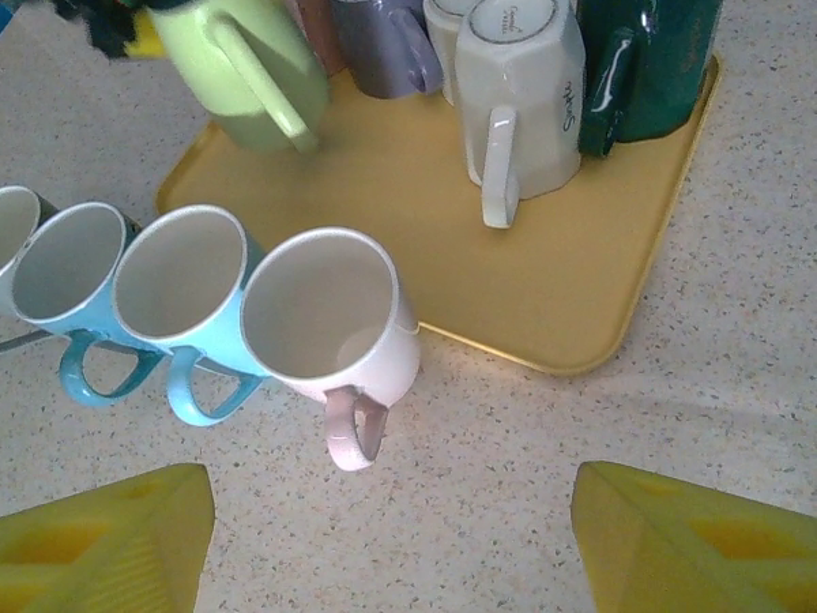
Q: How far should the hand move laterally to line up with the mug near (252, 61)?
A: 7.3 centimeters to the left.
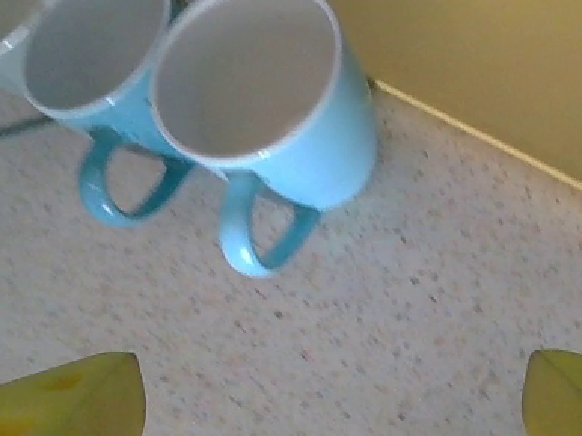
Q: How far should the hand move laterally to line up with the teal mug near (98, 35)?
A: 12.0 centimeters to the left.
